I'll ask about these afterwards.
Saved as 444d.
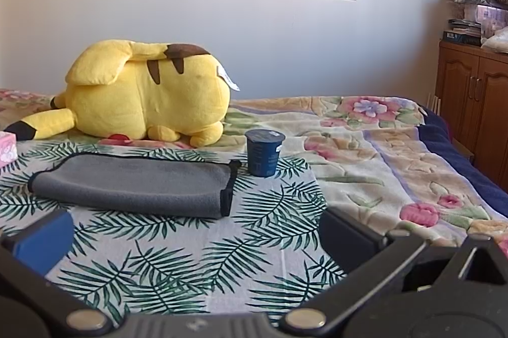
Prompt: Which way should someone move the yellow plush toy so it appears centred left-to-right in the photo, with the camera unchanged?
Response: right

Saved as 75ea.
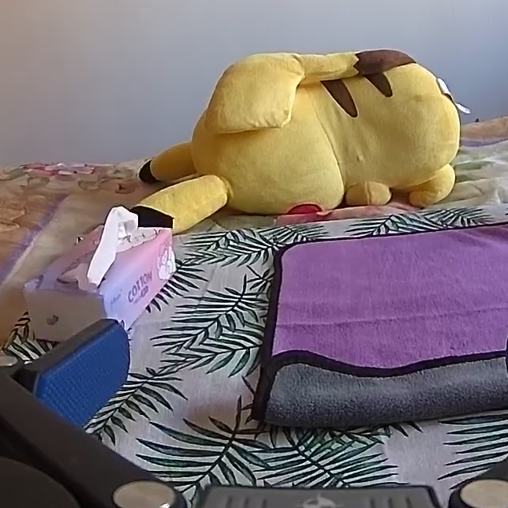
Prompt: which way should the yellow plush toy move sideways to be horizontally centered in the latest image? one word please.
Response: left

